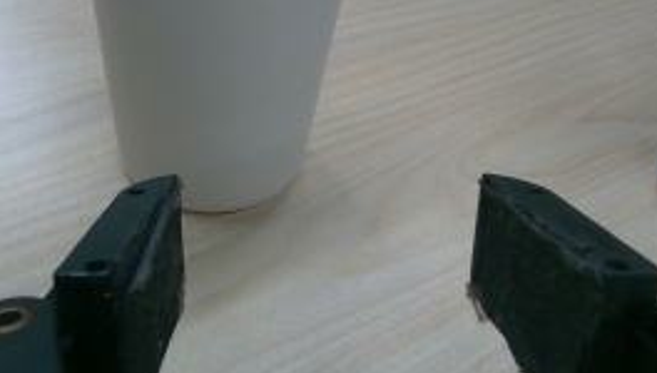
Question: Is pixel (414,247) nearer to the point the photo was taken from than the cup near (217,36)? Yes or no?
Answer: No.

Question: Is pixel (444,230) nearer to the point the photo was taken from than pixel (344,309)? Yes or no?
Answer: No.

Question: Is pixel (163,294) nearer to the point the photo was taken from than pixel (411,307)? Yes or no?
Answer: Yes.

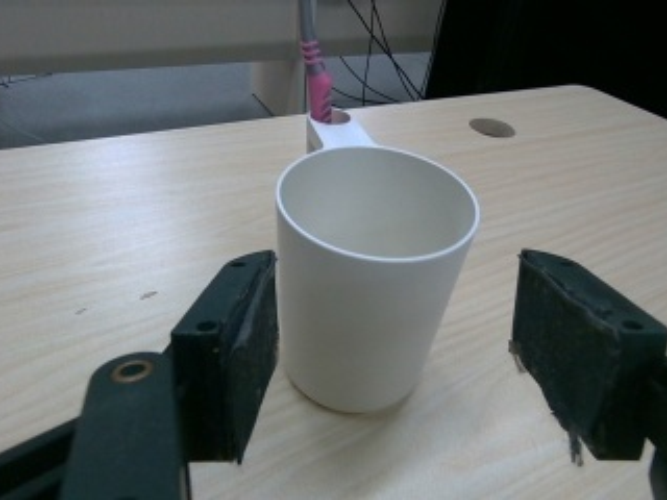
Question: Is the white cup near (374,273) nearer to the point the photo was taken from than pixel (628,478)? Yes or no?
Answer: Yes.

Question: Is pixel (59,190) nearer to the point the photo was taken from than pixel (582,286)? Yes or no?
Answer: No.

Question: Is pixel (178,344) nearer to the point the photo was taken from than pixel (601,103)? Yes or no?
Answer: Yes.

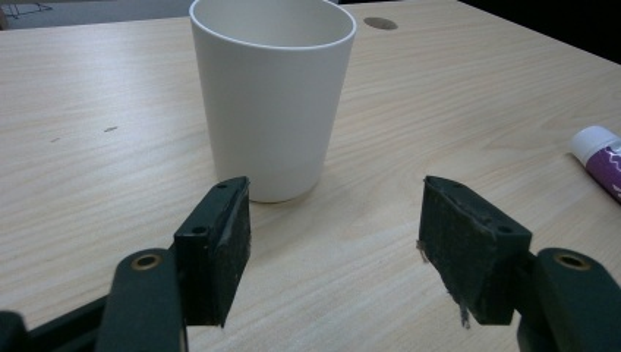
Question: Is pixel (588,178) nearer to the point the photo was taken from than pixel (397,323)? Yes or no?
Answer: No.

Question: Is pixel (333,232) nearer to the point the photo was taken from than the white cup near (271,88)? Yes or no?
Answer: No.

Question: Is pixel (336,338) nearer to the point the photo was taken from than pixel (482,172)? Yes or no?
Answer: Yes.

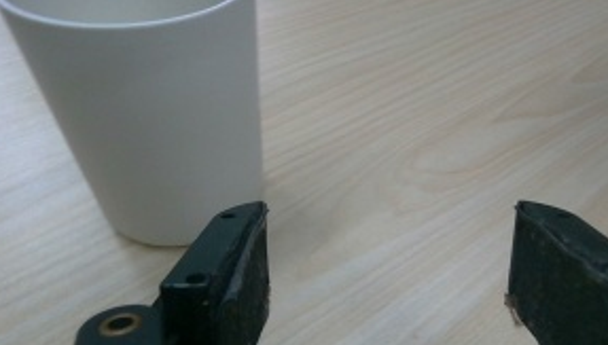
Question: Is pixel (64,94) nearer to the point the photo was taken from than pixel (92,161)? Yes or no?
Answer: Yes.

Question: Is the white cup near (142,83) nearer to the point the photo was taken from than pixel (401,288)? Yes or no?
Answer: Yes.

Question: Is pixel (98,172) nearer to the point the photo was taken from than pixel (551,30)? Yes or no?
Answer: Yes.

